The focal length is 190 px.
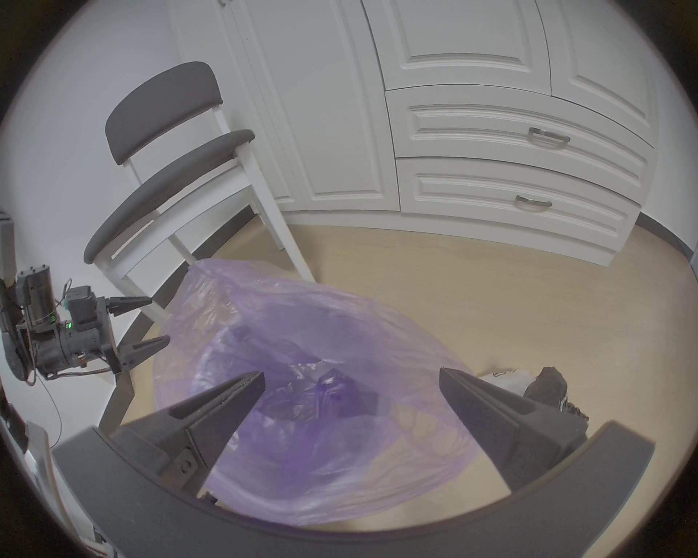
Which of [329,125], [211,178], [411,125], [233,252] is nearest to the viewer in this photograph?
[211,178]

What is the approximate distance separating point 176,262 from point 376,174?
1.07 meters

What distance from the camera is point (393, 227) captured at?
67.3 cm

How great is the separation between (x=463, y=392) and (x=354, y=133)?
2.011 ft

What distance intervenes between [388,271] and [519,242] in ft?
1.46

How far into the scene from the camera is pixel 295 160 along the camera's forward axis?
0.61 meters

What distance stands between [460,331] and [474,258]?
24.9 centimetres

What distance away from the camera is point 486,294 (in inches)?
16.27

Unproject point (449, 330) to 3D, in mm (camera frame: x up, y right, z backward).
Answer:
(-114, 225, -382)

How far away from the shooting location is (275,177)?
27.75 inches

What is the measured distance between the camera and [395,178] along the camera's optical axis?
0.52 metres

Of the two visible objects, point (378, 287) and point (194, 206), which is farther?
point (378, 287)

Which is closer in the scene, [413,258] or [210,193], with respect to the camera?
[210,193]

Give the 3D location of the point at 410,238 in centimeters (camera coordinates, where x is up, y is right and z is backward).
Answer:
(14.2, 21.5, -62.8)

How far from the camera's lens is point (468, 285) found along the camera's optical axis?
445mm

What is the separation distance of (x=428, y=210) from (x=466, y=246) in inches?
6.70

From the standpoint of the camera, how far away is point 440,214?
541 mm

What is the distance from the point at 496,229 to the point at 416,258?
0.28 meters

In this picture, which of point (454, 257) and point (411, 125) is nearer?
point (411, 125)

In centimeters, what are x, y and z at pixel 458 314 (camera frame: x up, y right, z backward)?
(-8.1, 25.8, -40.3)

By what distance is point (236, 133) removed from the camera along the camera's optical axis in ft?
0.73

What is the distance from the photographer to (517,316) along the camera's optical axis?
0.35 meters

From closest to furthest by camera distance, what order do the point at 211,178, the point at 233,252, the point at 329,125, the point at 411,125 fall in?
the point at 211,178, the point at 411,125, the point at 329,125, the point at 233,252
